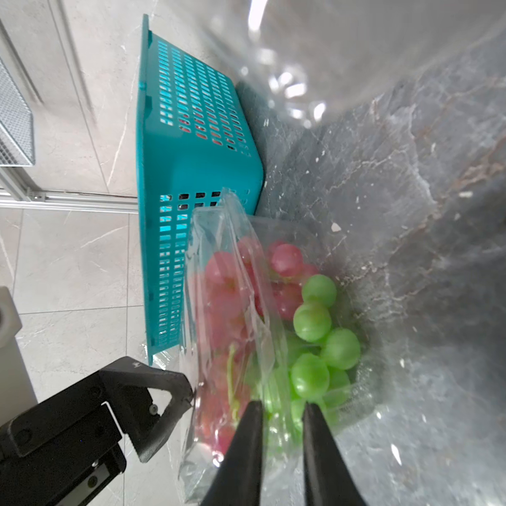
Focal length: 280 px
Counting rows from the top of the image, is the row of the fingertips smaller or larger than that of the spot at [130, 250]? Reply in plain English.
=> The row number is larger for the fingertips.
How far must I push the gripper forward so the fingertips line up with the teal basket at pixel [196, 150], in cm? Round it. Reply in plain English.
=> The remaining forward travel before the fingers are even with the teal basket at pixel [196, 150] is 17 cm.
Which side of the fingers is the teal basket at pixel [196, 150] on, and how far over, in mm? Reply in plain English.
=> The arm's lateral step to align the jaws with the teal basket at pixel [196, 150] is 72 mm to the left.
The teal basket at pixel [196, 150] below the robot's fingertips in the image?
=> No.
